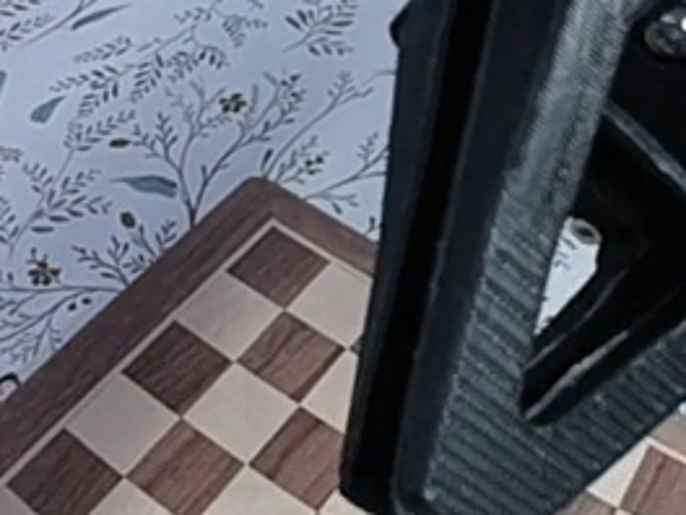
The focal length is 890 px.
Pixel column 469, row 245 or pixel column 235, row 479, farther from camera?
Answer: pixel column 235, row 479
Which of these two is further from the camera: pixel column 479, row 492, pixel column 222, row 94?
Answer: pixel column 222, row 94
I'd like the distance from the camera to pixel column 487, row 394.
Answer: around 94 mm
Depth to pixel column 315, row 500, please.
Answer: around 298 mm
